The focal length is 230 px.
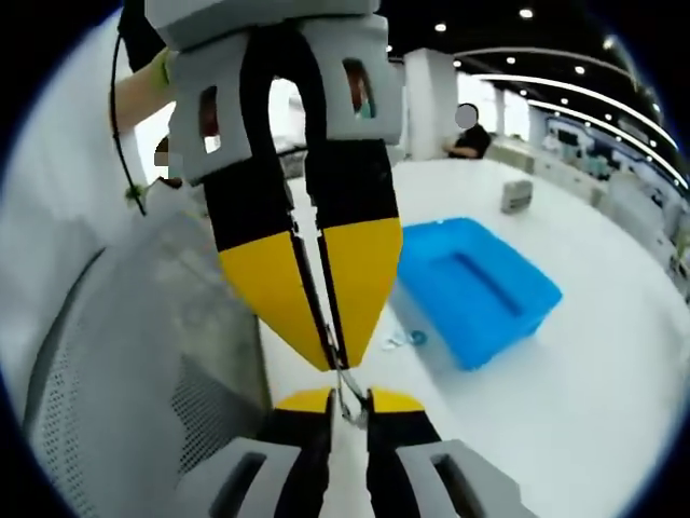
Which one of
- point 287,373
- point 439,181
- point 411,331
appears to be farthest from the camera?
point 439,181

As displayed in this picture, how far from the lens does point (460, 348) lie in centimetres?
16.5

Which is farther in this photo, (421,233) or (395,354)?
(421,233)

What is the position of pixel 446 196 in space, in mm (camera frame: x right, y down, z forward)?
(230, -183, 476)

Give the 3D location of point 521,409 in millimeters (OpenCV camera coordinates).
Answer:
(144, 112, 125)

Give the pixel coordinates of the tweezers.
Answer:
(345, 392)

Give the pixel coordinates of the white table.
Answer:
(604,410)

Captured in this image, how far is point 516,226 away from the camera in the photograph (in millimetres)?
354

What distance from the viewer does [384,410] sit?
0.259 feet

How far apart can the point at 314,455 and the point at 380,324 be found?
0.564 ft

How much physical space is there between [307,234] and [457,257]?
9.40 inches

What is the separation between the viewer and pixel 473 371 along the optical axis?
164 millimetres

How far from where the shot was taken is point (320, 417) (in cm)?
7.2

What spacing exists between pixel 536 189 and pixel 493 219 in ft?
1.52

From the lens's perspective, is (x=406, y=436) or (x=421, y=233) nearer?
(x=406, y=436)

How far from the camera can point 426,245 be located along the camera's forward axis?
0.27m

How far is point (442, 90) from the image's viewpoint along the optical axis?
249.6 cm

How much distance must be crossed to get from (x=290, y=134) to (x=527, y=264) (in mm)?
1023

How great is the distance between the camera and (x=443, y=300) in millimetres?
179

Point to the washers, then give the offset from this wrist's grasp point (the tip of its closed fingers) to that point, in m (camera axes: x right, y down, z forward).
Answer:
(404, 340), offset (0.048, -0.002, 0.075)

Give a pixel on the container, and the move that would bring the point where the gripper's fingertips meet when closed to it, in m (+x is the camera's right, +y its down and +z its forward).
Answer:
(474,283), offset (0.148, -0.053, 0.119)
